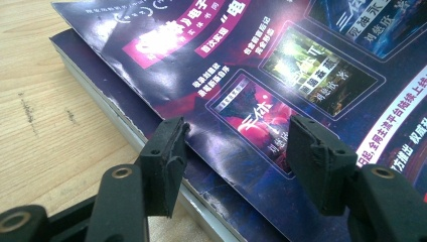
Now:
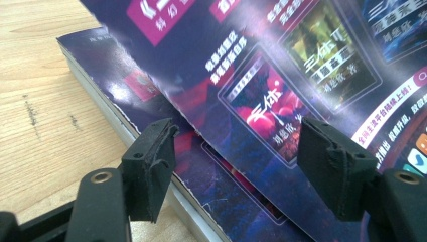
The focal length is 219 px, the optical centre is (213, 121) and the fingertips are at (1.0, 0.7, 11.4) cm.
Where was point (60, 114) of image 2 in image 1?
[57, 110]
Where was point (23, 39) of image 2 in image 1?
[16, 39]
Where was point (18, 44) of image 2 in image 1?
[12, 44]
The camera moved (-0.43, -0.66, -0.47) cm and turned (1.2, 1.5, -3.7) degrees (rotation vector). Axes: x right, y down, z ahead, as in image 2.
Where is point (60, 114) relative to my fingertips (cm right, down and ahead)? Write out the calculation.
In image 1: (57, 110)
Lens distortion: small
With the camera's turn undone = (57, 110) rotated by (-1.2, -1.5, 3.7) degrees = (49, 104)
Shift in x = 49 - 60 = -11 px
Pixels from centre = 49 - 213 = -164 px
Depth = (focal length * move right - pixels from centre * move ahead) / shift = (219 * (-0.43) - (-164) * (-0.47)) / (-11) = (-94.17 - 77.08) / (-11) = -171.25 / (-11) = 15.6 cm
Right of the camera = (x - centre x) * depth / focal length = (60 - 213) * 15.6 / 219 = -10.9 cm
Down from the camera = (y - centre y) * depth / focal length = (114 - 121) * 15.6 / 219 = -0.5 cm
Offset = (right, down, depth) - fingertips = (-10.9, -0.5, 15.6) - (1.0, 0.7, 11.4) = (-11.9, -1.2, 4.2) cm
Between the fingers? no
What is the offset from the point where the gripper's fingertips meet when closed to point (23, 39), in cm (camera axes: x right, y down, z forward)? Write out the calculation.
In image 1: (16, 39)
Lens distortion: small
With the camera's turn undone = (16, 39) rotated by (-1.2, -1.5, 3.7) degrees = (13, 29)
Shift in x = 13 - 23 = -10 px
Pixels from centre = 13 - 213 = -200 px
Depth = (focal length * move right - pixels from centre * move ahead) / shift = (219 * (-0.43) - (-200) * (-0.47)) / (-10) = (-94.17 - 94) / (-10) = -188.17 / (-10) = 18.8 cm
Right of the camera: about -16.5 cm
Down from the camera: about -7.0 cm
Offset = (right, down, depth) - fingertips = (-16.5, -7.0, 18.8) - (1.0, 0.7, 11.4) = (-17.5, -7.7, 7.4) cm
Between the fingers? no
